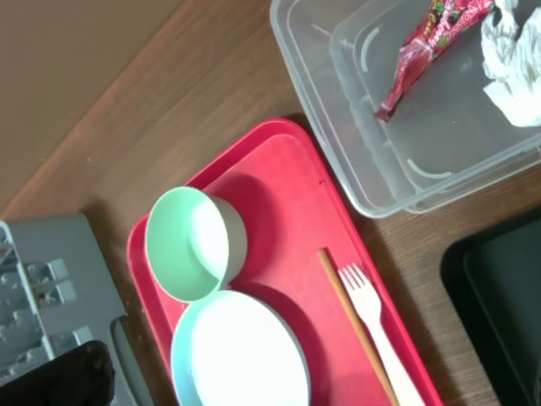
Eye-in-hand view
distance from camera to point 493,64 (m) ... 0.302
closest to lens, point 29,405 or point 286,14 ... point 29,405
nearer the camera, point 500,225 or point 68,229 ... point 500,225
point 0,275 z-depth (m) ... 0.677
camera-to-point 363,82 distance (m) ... 0.391
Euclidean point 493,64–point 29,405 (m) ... 0.330
